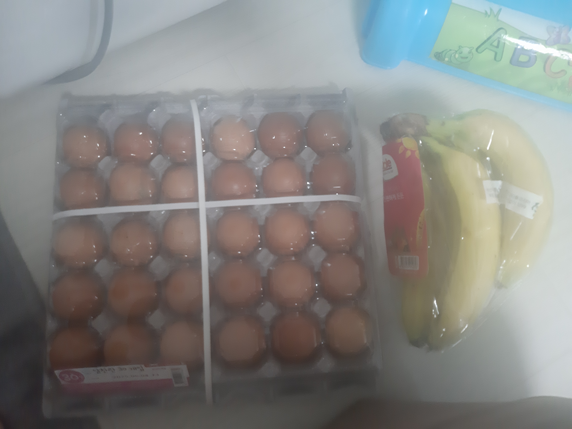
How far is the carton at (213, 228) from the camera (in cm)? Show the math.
Edge pixels: (51, 254), (370, 254)
Actual span ≈ 29.8 cm
Span in the image = 370 − 51 = 319 px
Focal length ≈ 450 px
Depth = focal length × actual span ÷ span in the image = 450 × 29.8 ÷ 319 = 42.0 cm
